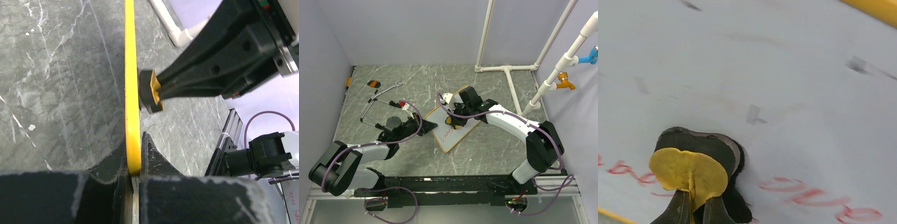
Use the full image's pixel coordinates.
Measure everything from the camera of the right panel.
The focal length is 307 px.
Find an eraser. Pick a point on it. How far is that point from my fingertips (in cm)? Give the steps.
Where the fingertips would meet: pixel (700, 196), depth ≈ 14.9 cm
Eraser: pixel (690, 169), depth ≈ 12.4 cm
Forward = object depth − fingertip depth = 12.4 − 14.9 = -2.5 cm
Right of the fingertips ≈ -0.3 cm
Down from the fingertips ≈ -1.4 cm
Total distance = √(forward² + right² + down²) = √((-2.5)² + (-0.3)² + (-1.4)²) = 2.9 cm
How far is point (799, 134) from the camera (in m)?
0.125
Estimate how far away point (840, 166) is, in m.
0.133
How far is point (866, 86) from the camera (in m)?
0.105
